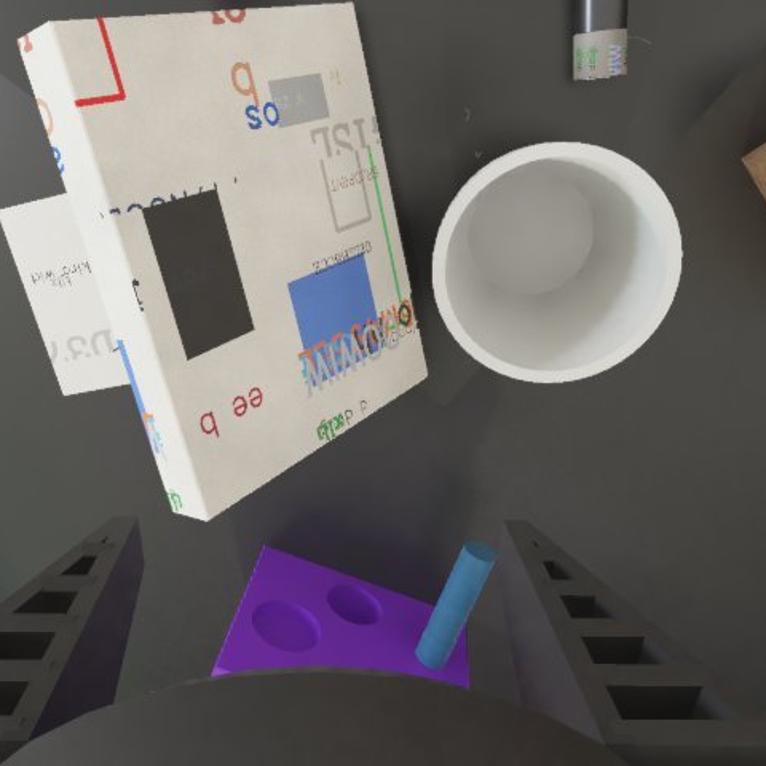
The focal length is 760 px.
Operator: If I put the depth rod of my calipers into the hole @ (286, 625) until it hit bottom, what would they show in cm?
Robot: 0.6 cm
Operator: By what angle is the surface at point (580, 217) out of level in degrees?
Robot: 0 degrees
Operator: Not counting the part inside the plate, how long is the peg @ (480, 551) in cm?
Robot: 4.7 cm
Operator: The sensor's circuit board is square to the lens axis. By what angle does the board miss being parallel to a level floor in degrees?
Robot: 20 degrees
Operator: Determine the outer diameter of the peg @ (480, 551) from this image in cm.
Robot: 1.1 cm
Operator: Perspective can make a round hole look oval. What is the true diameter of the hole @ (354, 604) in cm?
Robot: 2.2 cm
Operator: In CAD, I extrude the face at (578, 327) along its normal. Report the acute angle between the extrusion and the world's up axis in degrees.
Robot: 82 degrees
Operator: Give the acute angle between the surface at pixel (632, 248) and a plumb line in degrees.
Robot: 8 degrees
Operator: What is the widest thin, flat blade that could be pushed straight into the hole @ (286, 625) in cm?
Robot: 2.5 cm
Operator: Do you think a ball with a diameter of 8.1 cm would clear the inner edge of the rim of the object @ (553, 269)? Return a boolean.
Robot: false
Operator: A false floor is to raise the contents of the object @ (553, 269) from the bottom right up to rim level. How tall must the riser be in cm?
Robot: 5.5 cm
